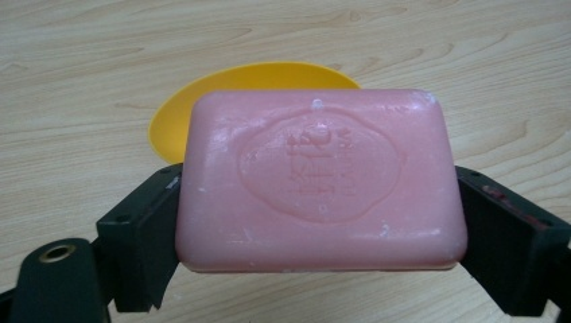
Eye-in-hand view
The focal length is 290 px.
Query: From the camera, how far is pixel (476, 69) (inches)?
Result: Estimated at 10.7 inches.
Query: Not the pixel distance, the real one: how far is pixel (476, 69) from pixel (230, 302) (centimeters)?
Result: approx 28.8 centimeters
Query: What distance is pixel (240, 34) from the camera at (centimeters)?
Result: Pixel (240, 34) sits about 27.4 centimeters away.
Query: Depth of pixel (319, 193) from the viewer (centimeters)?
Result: Depth: 7.5 centimeters.
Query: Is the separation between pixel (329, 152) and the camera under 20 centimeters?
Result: Yes
